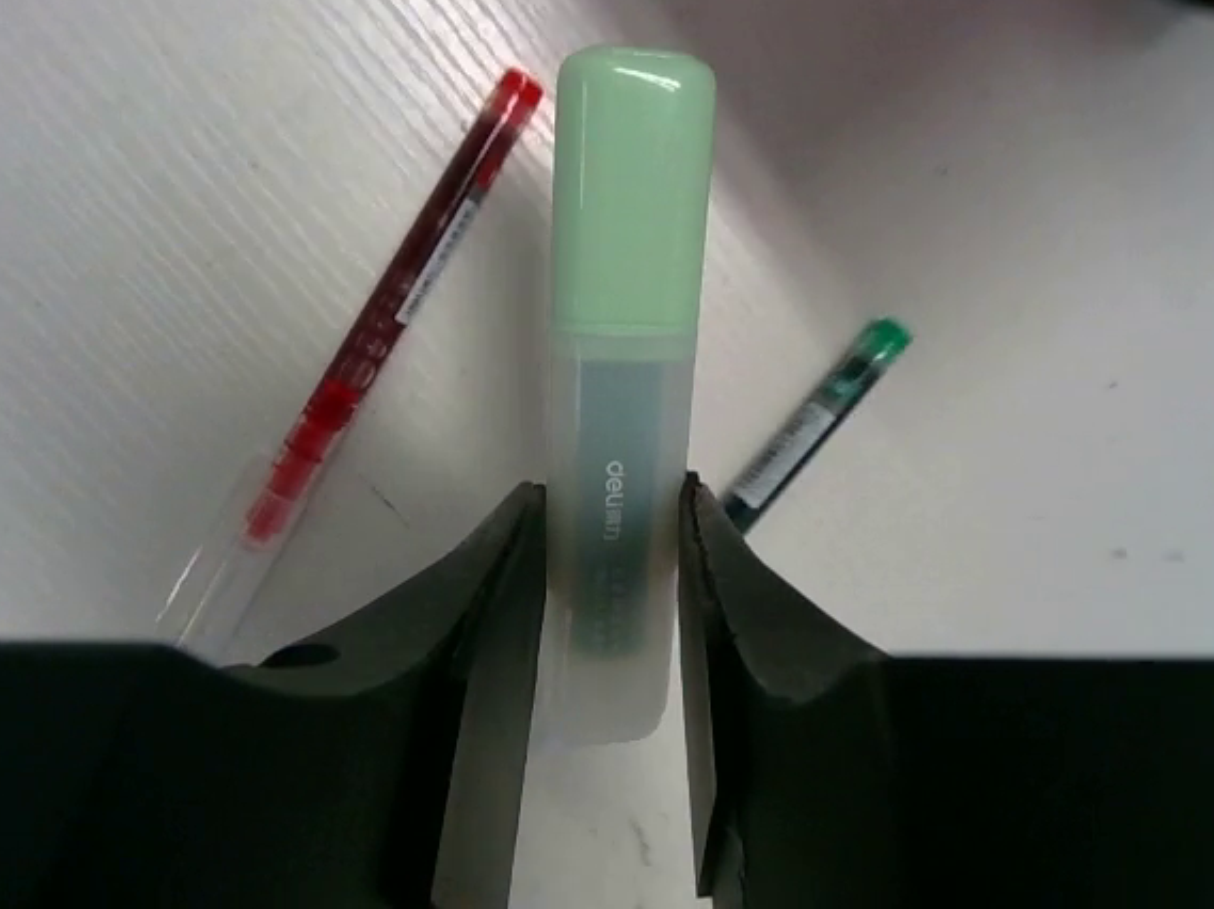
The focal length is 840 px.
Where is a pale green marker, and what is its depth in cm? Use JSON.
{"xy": [636, 109], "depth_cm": 11.6}
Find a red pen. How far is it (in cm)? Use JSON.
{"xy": [214, 589], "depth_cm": 18.0}
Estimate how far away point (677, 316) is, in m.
0.128
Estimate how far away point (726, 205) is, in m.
0.197
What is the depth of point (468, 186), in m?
0.178
